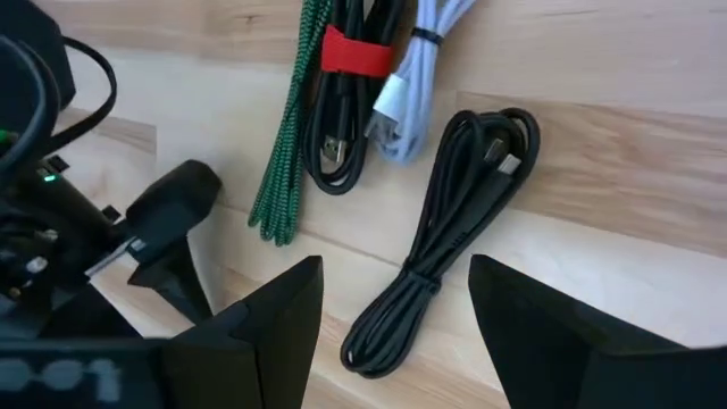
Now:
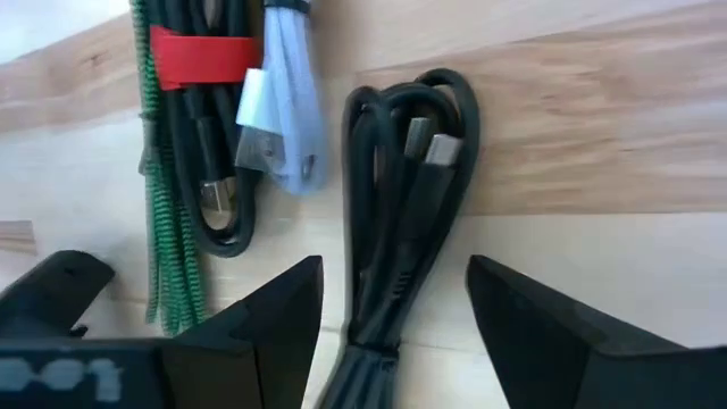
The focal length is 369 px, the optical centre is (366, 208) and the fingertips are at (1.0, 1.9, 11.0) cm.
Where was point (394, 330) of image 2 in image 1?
[443, 270]
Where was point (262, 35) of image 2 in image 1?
[404, 52]
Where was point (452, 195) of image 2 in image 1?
[507, 194]
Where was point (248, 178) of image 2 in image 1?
[363, 143]
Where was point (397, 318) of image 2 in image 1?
[448, 263]
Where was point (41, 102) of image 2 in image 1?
[193, 37]
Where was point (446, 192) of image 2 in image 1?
[504, 191]
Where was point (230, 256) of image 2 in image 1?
[331, 194]
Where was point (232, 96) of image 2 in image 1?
[368, 85]
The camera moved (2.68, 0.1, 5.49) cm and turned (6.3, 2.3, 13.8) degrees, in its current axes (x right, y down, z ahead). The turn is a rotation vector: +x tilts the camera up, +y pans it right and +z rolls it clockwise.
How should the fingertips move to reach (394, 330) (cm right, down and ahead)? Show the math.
Same point in image 1: (443, 270)
Lens distortion: small
Without the rotation = (443, 270) rotated by (-6.3, -2.3, -13.8) degrees = (447, 293)
Parallax in x = 447 - 394 = 53 px
Pixels from centre = 447 - 366 = 81 px
Depth = (focal length × move right - pixels from centre × move ahead) / parallax = (369 × 2.68 - 81 × 5.49) / 53 = (988.92 - 444.69) / 53 = 544.23 / 53 = 10.3 cm
Right of the camera = (x - centre x) × depth / focal length = (394 - 366) × 10.3 / 369 = 0.8 cm
Down from the camera = (y - centre y) × depth / focal length = (330 - 208) × 10.3 / 369 = 3.4 cm
From the fingertips = (right, down, depth) - fingertips = (0.8, 3.4, 10.3) - (1.0, 1.9, 11.0) = (-0.2, 1.5, -0.7) cm
Is that point where the fingertips would close? maybe
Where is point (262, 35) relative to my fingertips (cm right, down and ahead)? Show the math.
Same point in image 1: (404, 52)
Lens distortion: small
Without the rotation = (404, 52) rotated by (-6.3, -2.3, -13.8) degrees = (356, 95)
Parallax in x = 356 - 262 = 94 px
Pixels from centre = 356 - 366 = -10 px
Depth = (focal length × move right - pixels from centre × move ahead) / parallax = (369 × 2.68 - (-10) × 5.49) / 94 = (988.92 - (-54.9)) / 94 = 1043.82 / 94 = 11.1 cm
Right of the camera = (x - centre x) × depth / focal length = (262 - 366) × 11.1 / 369 = -3.1 cm
Down from the camera = (y - centre y) × depth / focal length = (35 - 208) × 11.1 / 369 = -5.2 cm
From the fingertips = (right, down, depth) - fingertips = (-3.1, -5.2, 11.1) - (1.0, 1.9, 11.0) = (-4.1, -7.1, 0.1) cm
Is that point where the fingertips would close? no
